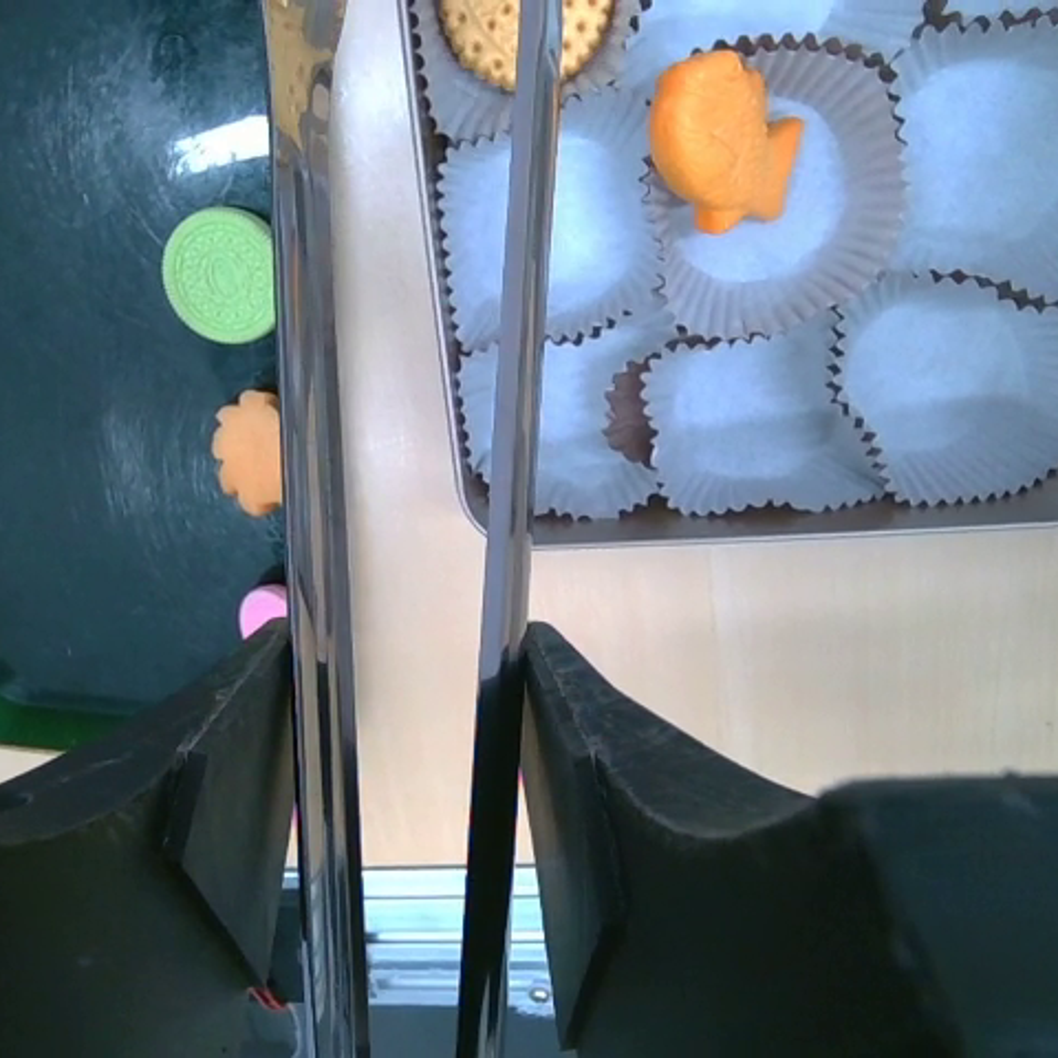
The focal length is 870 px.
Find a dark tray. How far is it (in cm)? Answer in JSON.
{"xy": [42, 486], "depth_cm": 33.9}
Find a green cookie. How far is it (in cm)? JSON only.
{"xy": [221, 274], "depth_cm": 28.2}
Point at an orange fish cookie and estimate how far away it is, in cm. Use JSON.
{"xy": [726, 137], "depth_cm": 22.0}
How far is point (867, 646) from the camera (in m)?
0.32
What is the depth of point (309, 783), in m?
0.12
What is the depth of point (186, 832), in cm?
8.8
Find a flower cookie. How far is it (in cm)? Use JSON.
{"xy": [250, 450], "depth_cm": 29.8}
